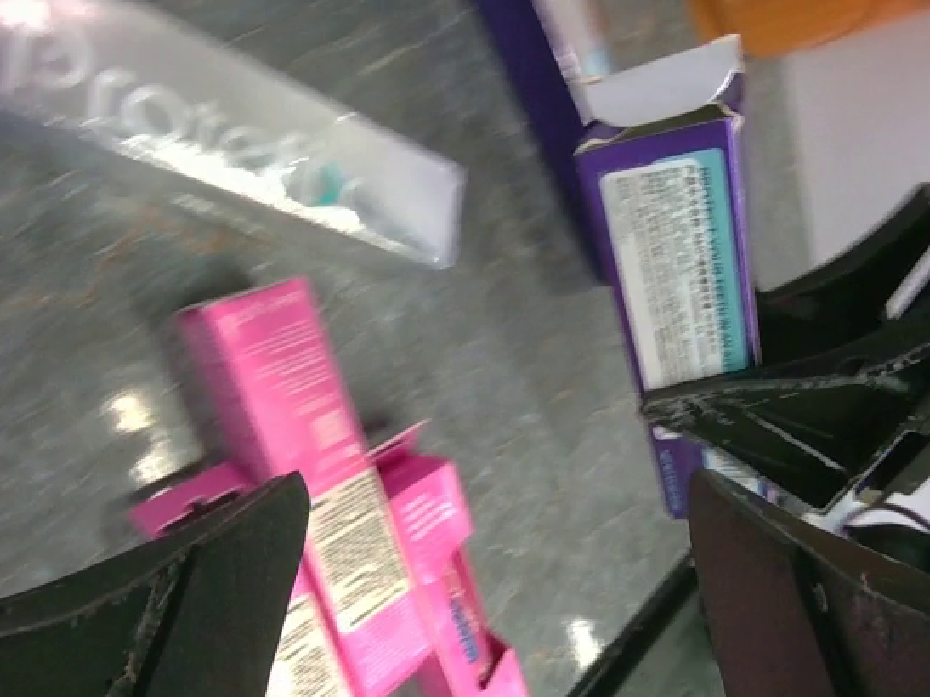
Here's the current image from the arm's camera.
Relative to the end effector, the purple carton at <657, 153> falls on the right.
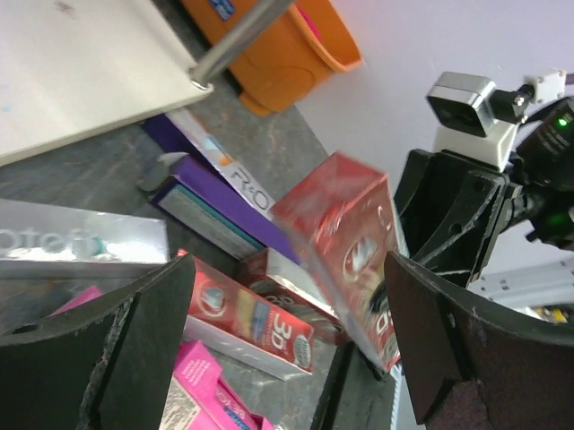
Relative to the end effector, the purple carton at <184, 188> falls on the left.
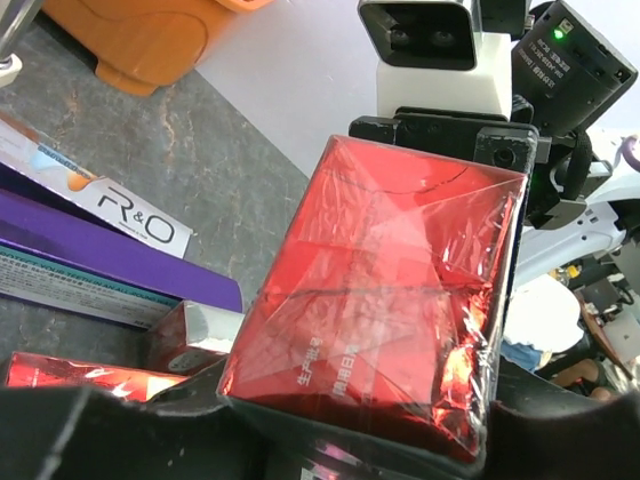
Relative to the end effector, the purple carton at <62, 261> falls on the left.
